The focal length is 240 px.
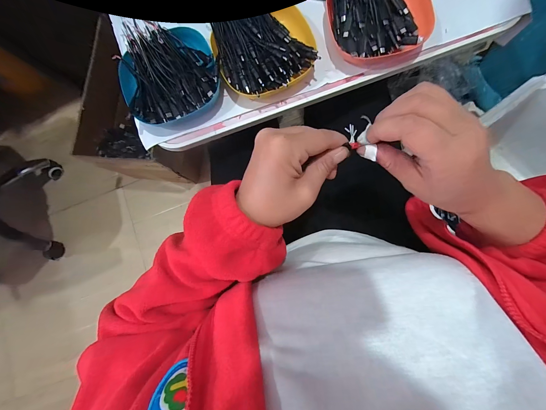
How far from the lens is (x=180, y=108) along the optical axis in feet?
1.134

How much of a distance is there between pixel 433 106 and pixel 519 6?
1.168 feet

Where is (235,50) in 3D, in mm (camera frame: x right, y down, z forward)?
(-52, -213, 333)

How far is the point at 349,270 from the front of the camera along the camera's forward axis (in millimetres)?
229

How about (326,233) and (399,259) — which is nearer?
(399,259)

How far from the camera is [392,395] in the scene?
154mm

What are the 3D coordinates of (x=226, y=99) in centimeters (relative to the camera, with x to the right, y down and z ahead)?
(-7.1, -15.9, 36.3)

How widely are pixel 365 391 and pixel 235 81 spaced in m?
0.357

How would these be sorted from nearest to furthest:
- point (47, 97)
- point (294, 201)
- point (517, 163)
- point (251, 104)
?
point (294, 201), point (251, 104), point (517, 163), point (47, 97)

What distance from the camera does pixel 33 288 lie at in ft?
2.957

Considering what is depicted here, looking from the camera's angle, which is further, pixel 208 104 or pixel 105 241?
pixel 105 241

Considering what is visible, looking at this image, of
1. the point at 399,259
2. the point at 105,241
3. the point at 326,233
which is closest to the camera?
the point at 399,259

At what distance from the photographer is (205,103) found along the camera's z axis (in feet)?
1.117

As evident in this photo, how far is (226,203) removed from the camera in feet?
0.686

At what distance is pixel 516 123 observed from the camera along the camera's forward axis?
0.553 m

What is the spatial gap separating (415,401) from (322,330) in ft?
0.220

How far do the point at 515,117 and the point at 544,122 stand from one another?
0.052m

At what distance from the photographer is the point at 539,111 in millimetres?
495

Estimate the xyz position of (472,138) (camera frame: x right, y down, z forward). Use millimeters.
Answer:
(141, -47, 171)

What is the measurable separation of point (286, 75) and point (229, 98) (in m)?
0.091

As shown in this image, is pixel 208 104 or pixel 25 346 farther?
pixel 25 346

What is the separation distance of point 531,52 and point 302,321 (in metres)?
0.816

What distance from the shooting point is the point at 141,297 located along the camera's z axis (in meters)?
0.232
